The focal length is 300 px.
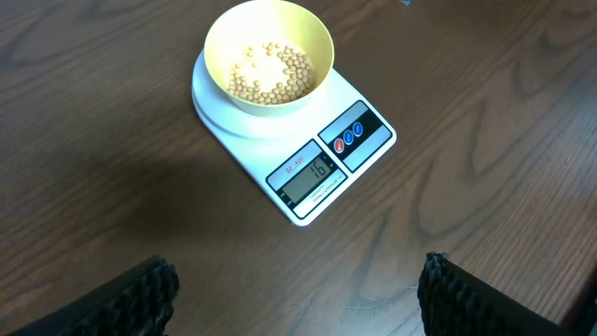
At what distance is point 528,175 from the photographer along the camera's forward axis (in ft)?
1.17

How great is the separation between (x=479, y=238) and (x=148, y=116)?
15.37 inches

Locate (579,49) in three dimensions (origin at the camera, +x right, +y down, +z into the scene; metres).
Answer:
(0.395, -0.167, 0.426)

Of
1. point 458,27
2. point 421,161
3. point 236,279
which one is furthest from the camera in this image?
point 458,27

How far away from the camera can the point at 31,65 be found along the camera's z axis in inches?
13.80

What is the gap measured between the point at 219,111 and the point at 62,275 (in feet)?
0.70

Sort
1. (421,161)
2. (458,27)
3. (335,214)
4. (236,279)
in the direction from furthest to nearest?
(458,27) > (421,161) > (335,214) > (236,279)

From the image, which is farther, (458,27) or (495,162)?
(458,27)

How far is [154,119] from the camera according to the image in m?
0.34

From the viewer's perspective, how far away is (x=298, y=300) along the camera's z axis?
291mm

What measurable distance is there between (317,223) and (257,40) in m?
0.21

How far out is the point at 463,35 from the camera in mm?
416

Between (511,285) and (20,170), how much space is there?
52.5cm

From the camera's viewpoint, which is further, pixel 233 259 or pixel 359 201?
pixel 359 201

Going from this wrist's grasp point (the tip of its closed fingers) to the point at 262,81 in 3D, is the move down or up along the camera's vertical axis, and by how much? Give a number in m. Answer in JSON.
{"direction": "up", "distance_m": 0.123}

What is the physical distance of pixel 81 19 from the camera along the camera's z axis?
37.6cm

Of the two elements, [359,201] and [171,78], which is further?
[171,78]

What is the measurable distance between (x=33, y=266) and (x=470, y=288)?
0.37 metres

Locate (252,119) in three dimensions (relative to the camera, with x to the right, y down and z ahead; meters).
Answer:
(-0.049, -0.048, 0.301)

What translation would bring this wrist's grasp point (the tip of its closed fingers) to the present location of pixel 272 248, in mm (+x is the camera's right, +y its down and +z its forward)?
(-28, 48, 209)

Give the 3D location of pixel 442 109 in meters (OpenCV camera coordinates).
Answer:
(0.175, -0.072, 0.375)

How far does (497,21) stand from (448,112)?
0.18 m

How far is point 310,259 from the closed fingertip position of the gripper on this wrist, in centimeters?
21.7

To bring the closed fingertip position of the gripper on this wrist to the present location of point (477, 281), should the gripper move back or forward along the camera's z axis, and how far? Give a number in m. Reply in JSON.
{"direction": "back", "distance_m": 0.019}

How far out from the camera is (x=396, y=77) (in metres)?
0.39

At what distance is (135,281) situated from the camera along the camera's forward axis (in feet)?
0.25

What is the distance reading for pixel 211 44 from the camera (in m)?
0.28
